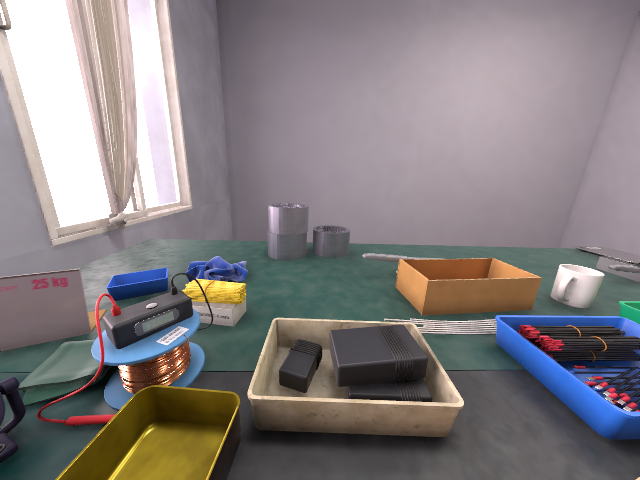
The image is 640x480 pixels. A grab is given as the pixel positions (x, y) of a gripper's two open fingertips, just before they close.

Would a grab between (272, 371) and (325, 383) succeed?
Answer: No

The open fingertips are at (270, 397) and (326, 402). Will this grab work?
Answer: No

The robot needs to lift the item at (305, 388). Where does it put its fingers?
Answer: [[304, 399], [322, 353]]

